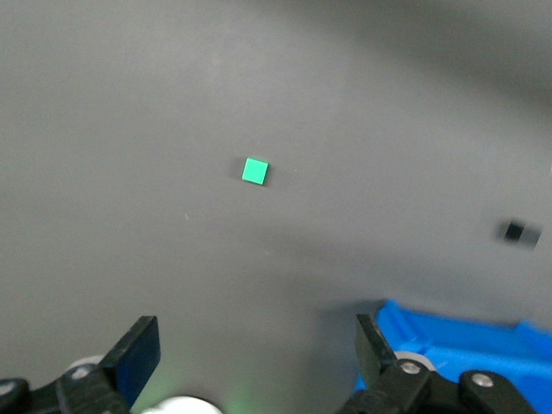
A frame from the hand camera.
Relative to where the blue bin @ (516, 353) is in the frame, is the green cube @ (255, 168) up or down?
up

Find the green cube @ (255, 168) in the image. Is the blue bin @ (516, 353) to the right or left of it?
right

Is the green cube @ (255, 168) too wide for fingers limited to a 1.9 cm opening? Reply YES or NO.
YES

